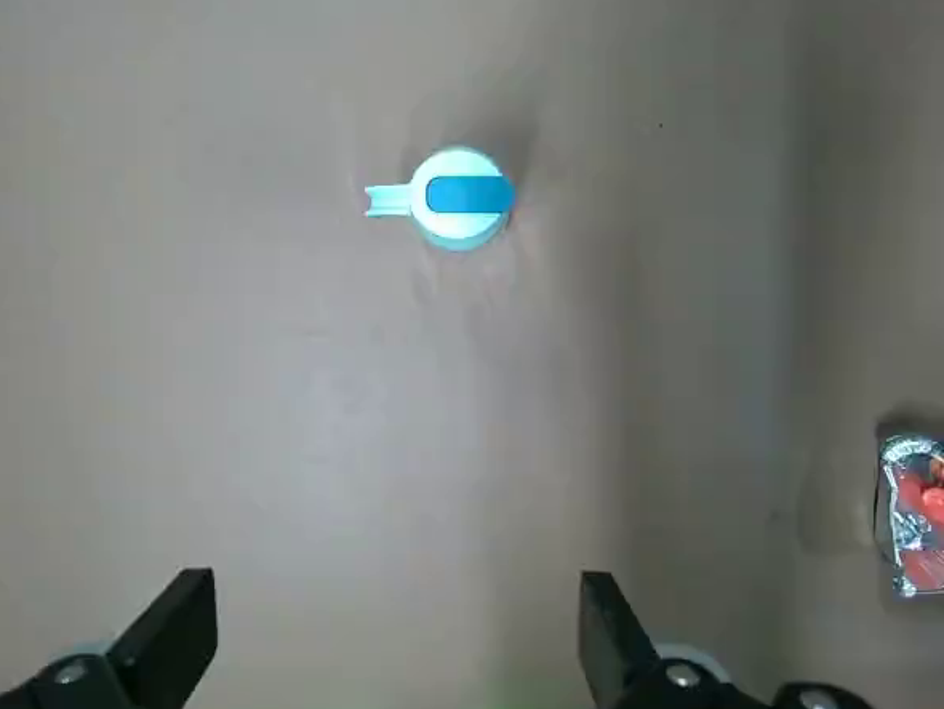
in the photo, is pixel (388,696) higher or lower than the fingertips lower
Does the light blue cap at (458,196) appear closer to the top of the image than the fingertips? yes
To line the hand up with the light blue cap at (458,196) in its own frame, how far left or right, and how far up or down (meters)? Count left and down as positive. [-0.019, -0.134]
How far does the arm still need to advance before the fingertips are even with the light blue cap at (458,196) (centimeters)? 24.5
